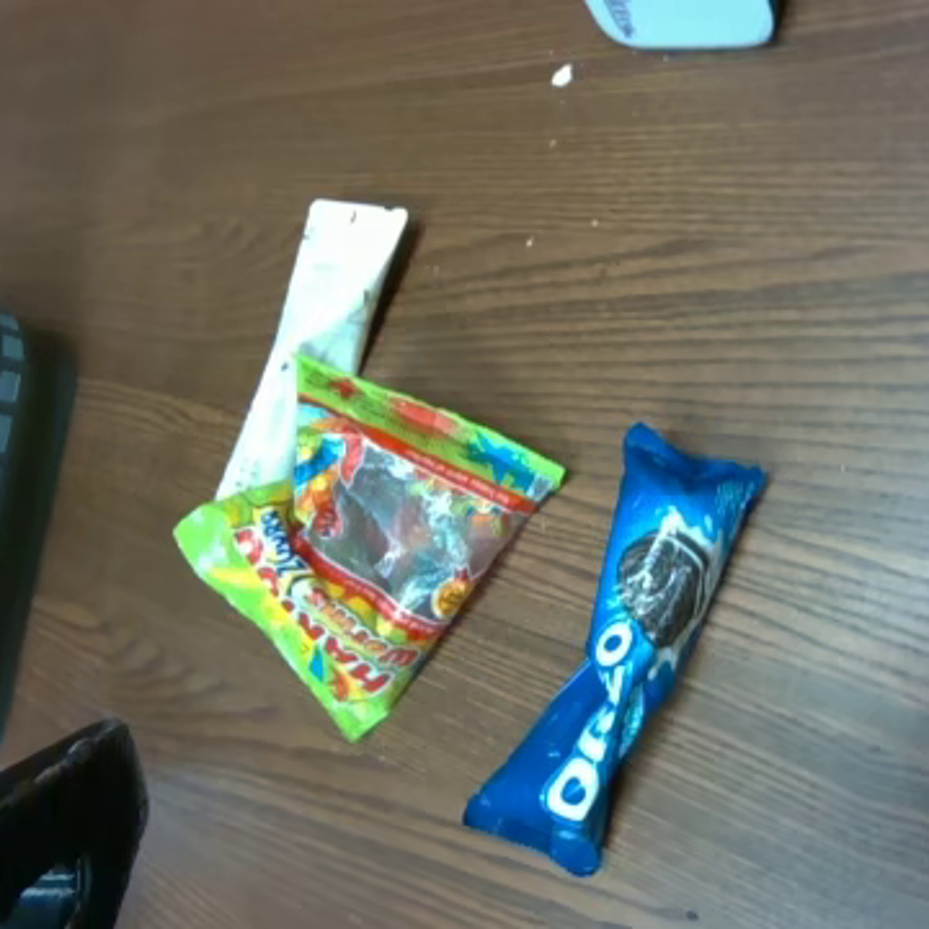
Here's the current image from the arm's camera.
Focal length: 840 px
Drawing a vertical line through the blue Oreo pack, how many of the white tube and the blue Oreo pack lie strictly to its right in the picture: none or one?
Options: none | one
none

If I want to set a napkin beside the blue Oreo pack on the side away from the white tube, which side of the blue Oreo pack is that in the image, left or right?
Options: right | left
right

